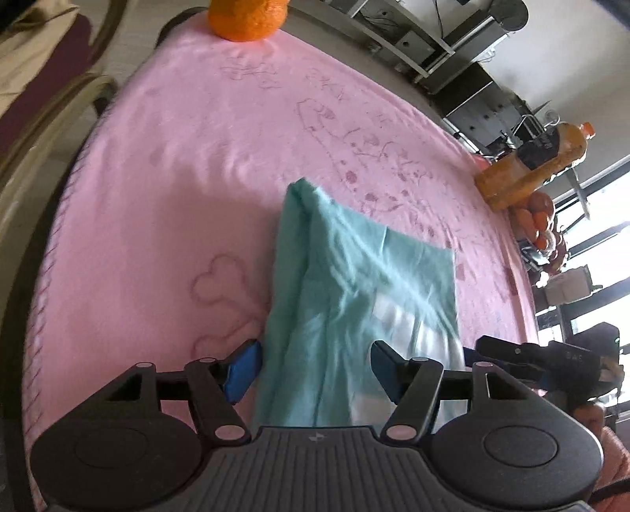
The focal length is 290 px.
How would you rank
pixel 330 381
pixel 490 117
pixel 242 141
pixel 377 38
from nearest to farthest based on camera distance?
pixel 330 381, pixel 242 141, pixel 377 38, pixel 490 117

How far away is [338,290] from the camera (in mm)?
165

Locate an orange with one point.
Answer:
[246, 17]

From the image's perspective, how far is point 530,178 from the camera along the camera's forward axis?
39.6cm

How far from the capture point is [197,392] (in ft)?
0.247

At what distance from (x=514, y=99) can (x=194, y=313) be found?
304.3 cm

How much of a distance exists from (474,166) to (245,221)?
538 mm

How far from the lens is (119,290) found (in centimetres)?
12.1

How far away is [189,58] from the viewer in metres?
0.201

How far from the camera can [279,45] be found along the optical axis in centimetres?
29.1

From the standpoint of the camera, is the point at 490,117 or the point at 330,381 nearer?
the point at 330,381

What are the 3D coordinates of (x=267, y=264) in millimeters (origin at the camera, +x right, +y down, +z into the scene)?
(-30, -8, 175)

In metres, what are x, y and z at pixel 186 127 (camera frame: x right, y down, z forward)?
(-0.094, -0.108, 0.175)

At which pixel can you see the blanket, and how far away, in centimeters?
[177, 177], 16.0 centimeters

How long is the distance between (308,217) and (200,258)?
0.071 m

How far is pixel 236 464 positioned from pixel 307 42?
1.789 meters

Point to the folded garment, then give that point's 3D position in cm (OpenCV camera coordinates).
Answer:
[354,299], at (2.2, 1.2, 17.3)

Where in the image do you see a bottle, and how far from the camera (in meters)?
(531, 166), 0.386 meters

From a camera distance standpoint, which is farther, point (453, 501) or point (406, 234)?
point (406, 234)

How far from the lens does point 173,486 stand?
0.039m

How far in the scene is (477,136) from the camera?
1.961 metres
